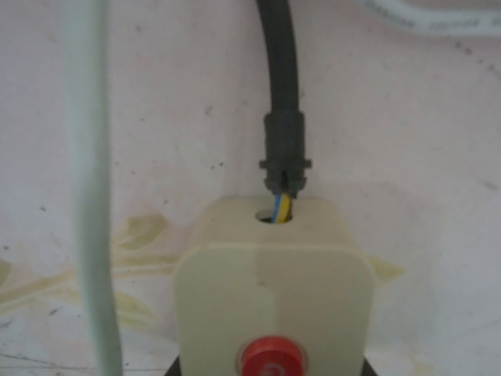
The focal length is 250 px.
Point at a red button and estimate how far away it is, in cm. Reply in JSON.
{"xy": [271, 359], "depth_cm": 6.4}
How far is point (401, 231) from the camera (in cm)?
8.7
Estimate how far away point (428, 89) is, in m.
0.072
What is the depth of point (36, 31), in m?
0.065
